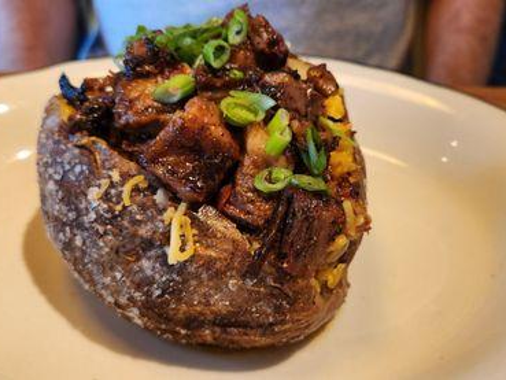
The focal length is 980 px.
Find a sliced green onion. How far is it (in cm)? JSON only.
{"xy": [314, 152], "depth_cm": 29.5}
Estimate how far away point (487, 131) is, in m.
0.391
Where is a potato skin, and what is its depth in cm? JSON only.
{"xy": [141, 254], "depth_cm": 28.7}
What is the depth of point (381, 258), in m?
0.353
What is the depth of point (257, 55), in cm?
32.3
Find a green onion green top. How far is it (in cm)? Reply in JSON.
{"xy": [244, 107], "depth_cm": 29.6}
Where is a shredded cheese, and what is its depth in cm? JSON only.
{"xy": [178, 236], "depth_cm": 28.0}
